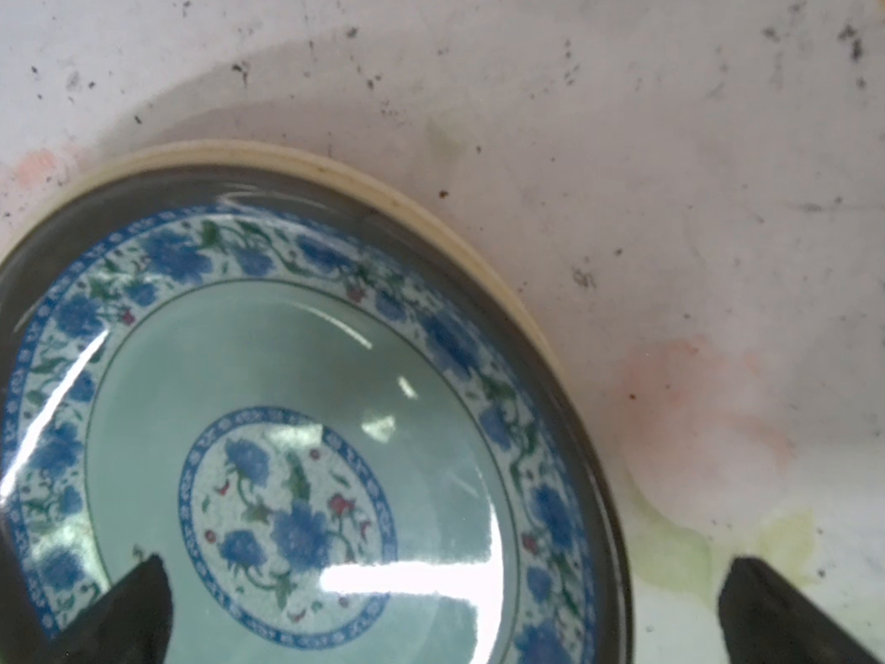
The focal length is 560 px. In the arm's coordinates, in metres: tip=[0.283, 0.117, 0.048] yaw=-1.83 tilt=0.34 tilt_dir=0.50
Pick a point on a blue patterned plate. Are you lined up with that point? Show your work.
Blue patterned plate: pixel (286, 476)
Spot straight below the gripper: (463, 518)
Error right in the picture: about -0.040 m
Error up in the picture: about 0.002 m
Picture right, in the arm's axes = (cos(yaw), sin(yaw)) = (cos(-1.83), sin(-1.83)) = (-0.256, -0.967)
Picture up, in the arm's axes = (-sin(yaw), cos(yaw)) = (0.967, -0.256)
Move = error right * picture right + error up * picture up = -0.040 * (-0.256, -0.967) + 0.002 * (0.967, -0.256) = (0.012, 0.038) m
Goal = tip + move = (0.283, 0.117) + (0.012, 0.038) = (0.295, 0.155) m
Distance to move = sqrt(0.012^2 + 0.038^2) = 0.040 m
Lined up (within 0.02 m)? 0.040 >= 0.02, so no
